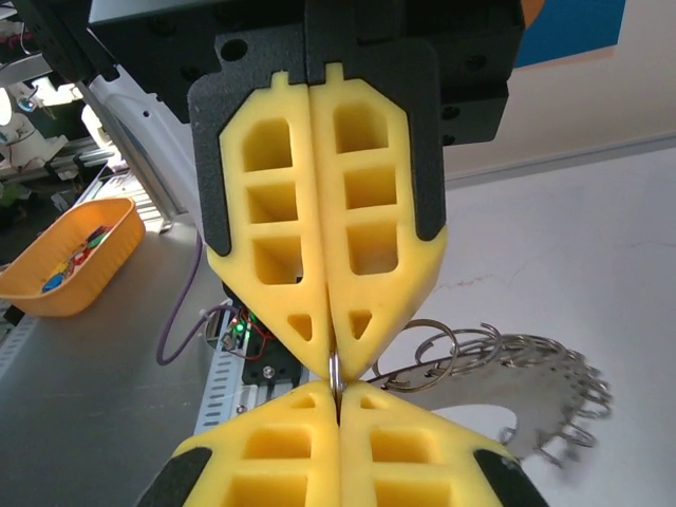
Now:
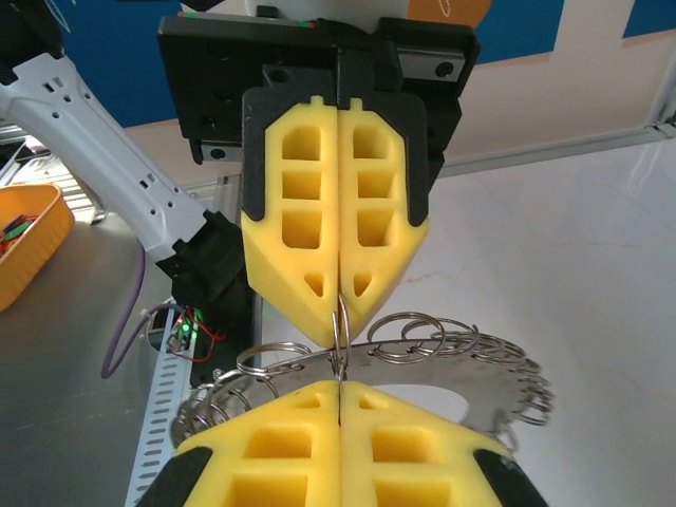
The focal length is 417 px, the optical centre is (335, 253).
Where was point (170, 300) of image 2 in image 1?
[227, 302]
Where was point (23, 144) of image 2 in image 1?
[106, 164]
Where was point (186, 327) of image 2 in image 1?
[240, 327]
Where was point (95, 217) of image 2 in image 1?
[163, 226]
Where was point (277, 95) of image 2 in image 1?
moved
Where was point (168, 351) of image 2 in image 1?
[223, 349]
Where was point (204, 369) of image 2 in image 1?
[255, 366]
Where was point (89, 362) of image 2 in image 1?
[153, 358]
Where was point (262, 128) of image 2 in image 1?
moved
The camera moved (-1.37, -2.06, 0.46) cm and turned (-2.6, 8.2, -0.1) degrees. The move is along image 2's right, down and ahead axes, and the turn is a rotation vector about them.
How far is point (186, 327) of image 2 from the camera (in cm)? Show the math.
Match in image 1: (240, 327)
Lens distortion: small
Corrected for the turn = (240, 327) rotated by (2.6, -8.2, 0.1) degrees = (175, 310)
Disparity in y = 310 - 327 = -17 px
Pixels from centre = 310 - 253 = 57 px
Depth = (focal length * move down - pixels from centre * move ahead) / disparity = (417 * (-2.06) - 57 * 0.46) / (-17) = (-859.02 - 26.22) / (-17) = -885.24 / (-17) = 52.1 cm
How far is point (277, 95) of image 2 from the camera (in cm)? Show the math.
Match in image 1: it moved, so can't triangulate
Depth by eye ~ 11.3 cm
